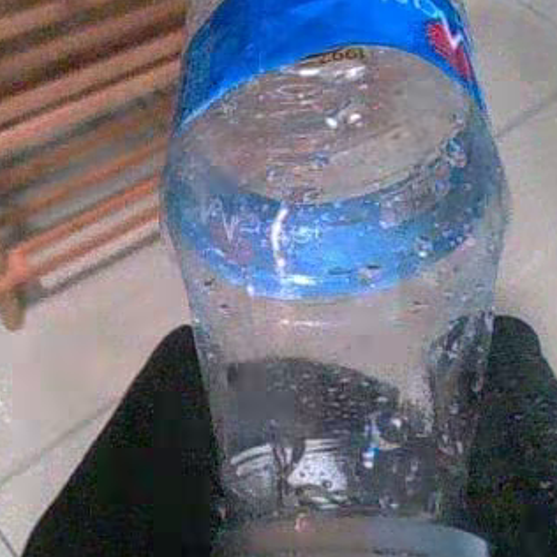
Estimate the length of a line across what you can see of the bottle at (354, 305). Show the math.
Actual size ~ 3.3 cm
Endpoints: (189, 306), (493, 305)
Size in pixels = sqrt((493 - 189)**2 + (306 - 305)**2) = 304 px
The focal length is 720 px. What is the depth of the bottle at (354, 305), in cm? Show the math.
Distance = focal length * actual size / size in pixels = 720 * 3.3 / 304 = 7.8 cm
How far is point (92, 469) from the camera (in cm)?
6.8
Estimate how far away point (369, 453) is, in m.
0.070
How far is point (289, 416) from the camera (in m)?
0.072
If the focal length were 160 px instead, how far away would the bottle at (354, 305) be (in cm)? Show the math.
Distance = focal length * actual size / size in pixels = 160 * 3.3 / 304 = 1.7 cm
